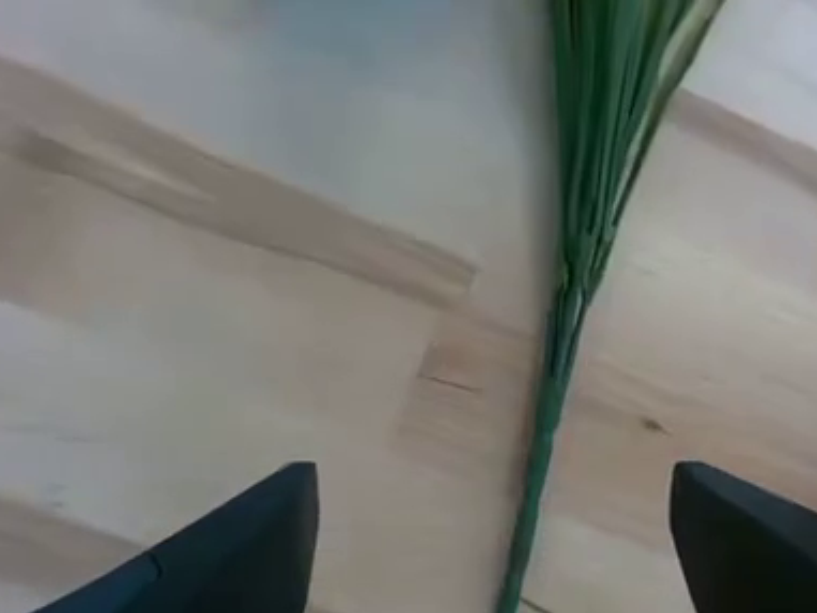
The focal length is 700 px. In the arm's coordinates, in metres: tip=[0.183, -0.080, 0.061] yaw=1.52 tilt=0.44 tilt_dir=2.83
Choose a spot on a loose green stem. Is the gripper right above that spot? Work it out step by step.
Loose green stem: pixel (541, 464)
Spot straight below the gripper: (451, 465)
Gap right in the picture ≈ 0.025 m
Gap up in the picture ≈ 0.001 m
Picture right, in the arm's axes = (cos(yaw), sin(yaw)) = (cos(1.52), sin(1.52)) = (0.051, 0.999)
Picture up, in the arm's axes = (-sin(yaw), cos(yaw)) = (-0.999, 0.051)
Move = gap right × picture right + gap up × picture up = 0.025 × (0.051, 0.999) + 0.001 × (-0.999, 0.051) = (0.000, 0.025) m
New position = tip + move = (0.183, -0.080) + (0.000, 0.025) = (0.183, -0.055) m
Length of the move = √(0.000² + 0.025²) = 0.025 m
Lined up (within 0.02 m)? 0.025 ≥ 0.02, so no
